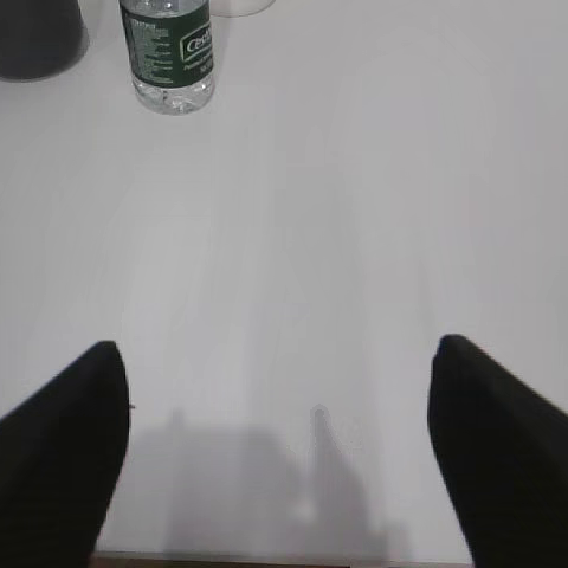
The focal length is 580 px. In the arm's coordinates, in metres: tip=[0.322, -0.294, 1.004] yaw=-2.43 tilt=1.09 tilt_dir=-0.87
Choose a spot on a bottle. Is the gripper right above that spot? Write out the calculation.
Bottle: pixel (169, 36)
Spot straight below the gripper: (274, 565)
Gap right in the picture ~ -0.064 m
Gap up in the picture ~ 0.280 m
Picture right, in the arm's axes = (cos(yaw), sin(yaw)) = (cos(-2.43), sin(-2.43)) = (-0.757, -0.653)
Picture up, in the arm's axes = (-sin(yaw), cos(yaw)) = (0.653, -0.757)
Move = gap right * picture right + gap up * picture up = -0.064 * (-0.757, -0.653) + 0.280 * (0.653, -0.757) = (0.231, -0.170) m
Target = tip + move = (0.322, -0.294) + (0.231, -0.170) = (0.553, -0.464) m
Distance to move = sqrt(0.231**2 + (-0.170)**2) = 0.287 m
Lined up (within 0.02 m)? 0.287 >= 0.02, so no
